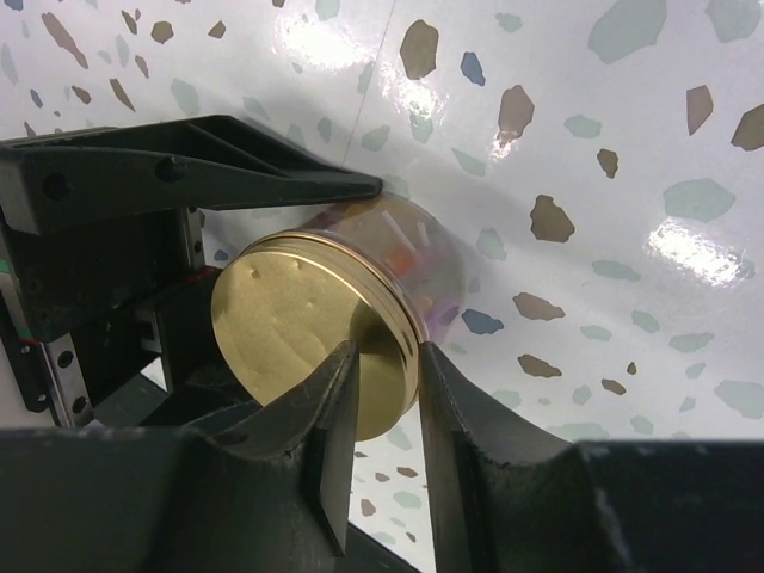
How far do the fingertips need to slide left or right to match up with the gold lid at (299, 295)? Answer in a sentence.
The side-to-side move that centers the gripper on the gold lid at (299, 295) is 28 millimeters left.
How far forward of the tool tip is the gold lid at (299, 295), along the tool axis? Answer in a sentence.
The gold lid at (299, 295) lies ahead of the gripper tips, along the gripper axis, by 14 millimeters.
